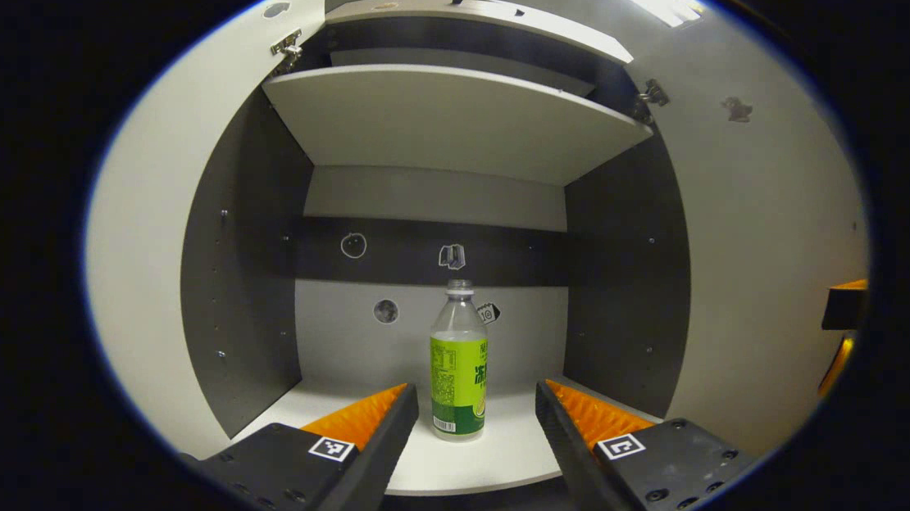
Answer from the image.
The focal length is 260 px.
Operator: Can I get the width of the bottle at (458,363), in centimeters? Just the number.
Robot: 5.8
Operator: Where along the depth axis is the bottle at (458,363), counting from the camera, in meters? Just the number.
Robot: 0.237
